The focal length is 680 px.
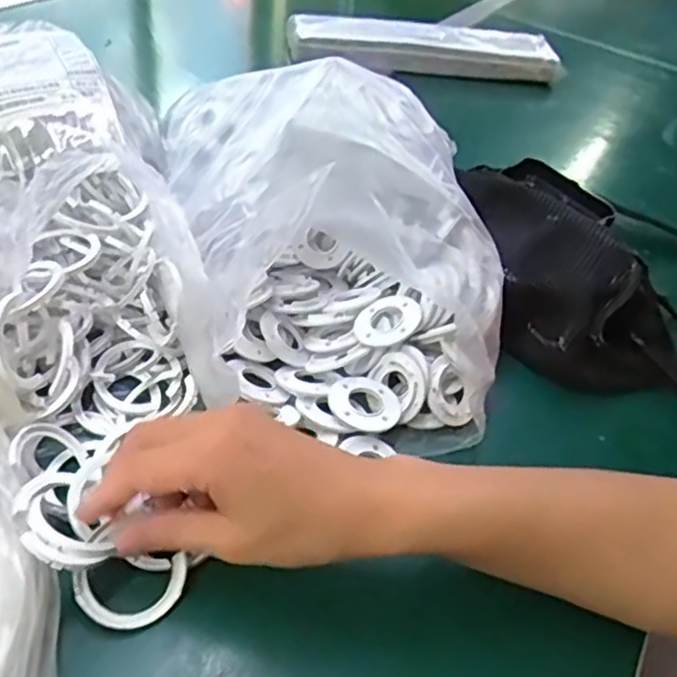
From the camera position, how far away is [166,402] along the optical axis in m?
0.411

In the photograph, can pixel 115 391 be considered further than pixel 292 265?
No

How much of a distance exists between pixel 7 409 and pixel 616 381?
38.5 cm

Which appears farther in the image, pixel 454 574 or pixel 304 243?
pixel 304 243

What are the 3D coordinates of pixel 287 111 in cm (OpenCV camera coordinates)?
(-3.7, -16.6, 49.3)

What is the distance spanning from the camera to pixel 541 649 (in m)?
0.330

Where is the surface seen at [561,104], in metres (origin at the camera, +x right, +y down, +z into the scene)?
(0.315, -0.331, 0.957)

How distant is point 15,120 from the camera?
0.406 meters

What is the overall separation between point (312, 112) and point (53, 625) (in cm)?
32.7

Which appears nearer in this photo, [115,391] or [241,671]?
[241,671]

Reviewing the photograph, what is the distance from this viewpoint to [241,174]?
1.370 feet

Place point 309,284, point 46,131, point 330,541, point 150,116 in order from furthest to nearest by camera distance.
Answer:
point 150,116, point 309,284, point 46,131, point 330,541

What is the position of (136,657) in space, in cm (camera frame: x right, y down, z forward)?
(-9.2, 14.5, 30.8)

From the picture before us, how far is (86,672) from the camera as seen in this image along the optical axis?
298mm

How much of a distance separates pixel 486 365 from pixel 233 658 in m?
0.224

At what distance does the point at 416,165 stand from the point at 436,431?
0.596 ft

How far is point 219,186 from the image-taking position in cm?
42.2

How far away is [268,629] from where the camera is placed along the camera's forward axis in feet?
1.042

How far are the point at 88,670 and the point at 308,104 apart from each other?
348mm

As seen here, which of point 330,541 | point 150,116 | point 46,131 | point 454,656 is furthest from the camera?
point 150,116

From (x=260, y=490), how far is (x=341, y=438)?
0.388 feet

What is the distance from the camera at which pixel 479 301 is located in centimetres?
43.7

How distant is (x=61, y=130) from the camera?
0.410 m
